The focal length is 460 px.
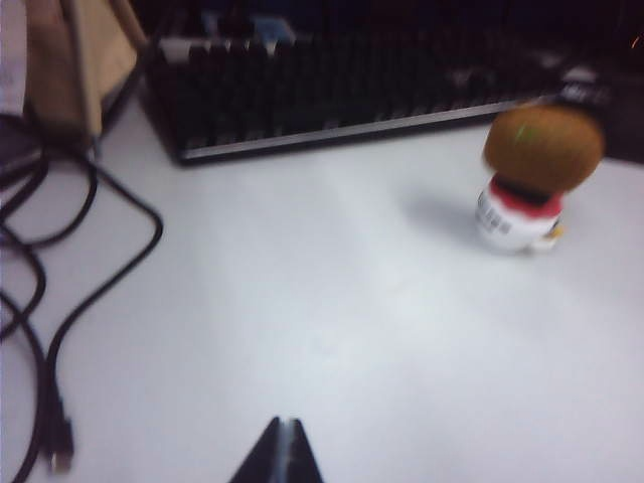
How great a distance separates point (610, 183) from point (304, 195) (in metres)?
0.306

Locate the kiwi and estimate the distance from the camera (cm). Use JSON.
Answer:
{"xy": [543, 149], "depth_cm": 28.1}

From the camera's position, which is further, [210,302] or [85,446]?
[210,302]

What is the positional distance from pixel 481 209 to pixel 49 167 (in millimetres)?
318

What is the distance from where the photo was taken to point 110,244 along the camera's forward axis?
0.961ft

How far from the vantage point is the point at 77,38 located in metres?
0.290

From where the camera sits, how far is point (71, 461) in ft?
0.648

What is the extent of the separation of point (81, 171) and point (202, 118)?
98 millimetres

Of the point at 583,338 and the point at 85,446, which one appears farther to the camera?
the point at 583,338

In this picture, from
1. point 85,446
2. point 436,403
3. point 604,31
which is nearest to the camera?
point 85,446

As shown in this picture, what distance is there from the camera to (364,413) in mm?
233

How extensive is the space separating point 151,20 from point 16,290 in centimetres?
31.5

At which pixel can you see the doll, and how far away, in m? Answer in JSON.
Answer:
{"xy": [515, 212], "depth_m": 0.309}

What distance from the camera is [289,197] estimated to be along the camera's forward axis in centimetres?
35.6

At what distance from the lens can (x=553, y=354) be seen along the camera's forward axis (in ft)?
0.917

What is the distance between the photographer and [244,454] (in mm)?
210

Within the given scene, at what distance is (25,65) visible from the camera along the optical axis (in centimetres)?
28.0

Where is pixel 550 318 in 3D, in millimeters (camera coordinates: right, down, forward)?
(144, 50, 301)

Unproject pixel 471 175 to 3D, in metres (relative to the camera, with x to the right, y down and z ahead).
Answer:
(0.129, -0.062, 0.419)
